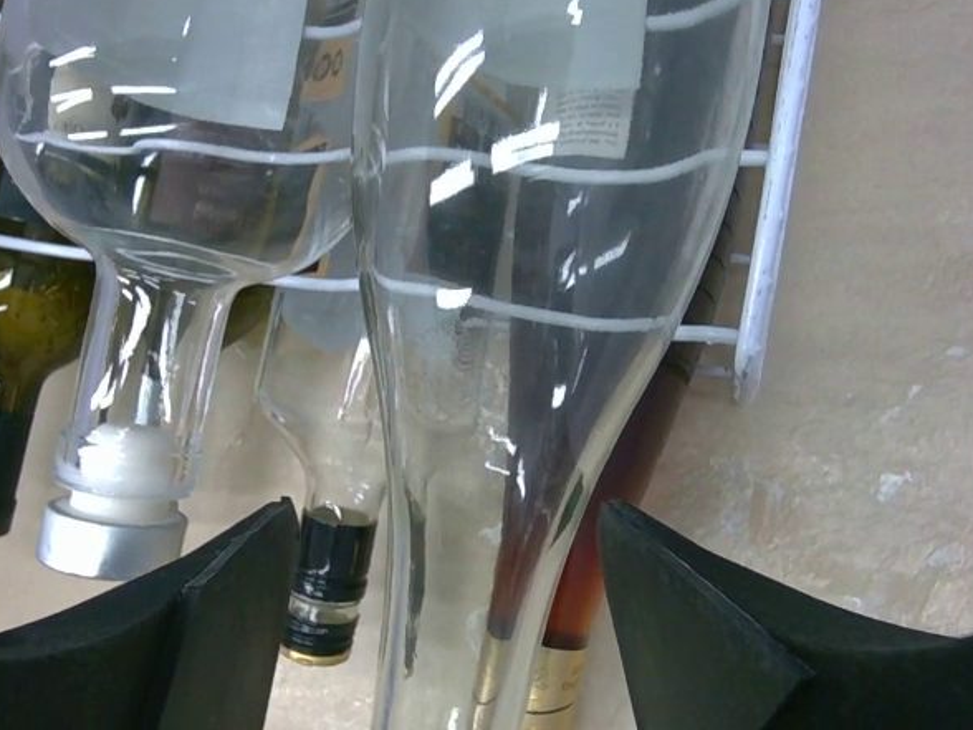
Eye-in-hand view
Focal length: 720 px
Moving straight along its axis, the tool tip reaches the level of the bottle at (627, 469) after 0.060 metres.
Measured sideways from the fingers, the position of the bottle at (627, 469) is 0.058 metres right.
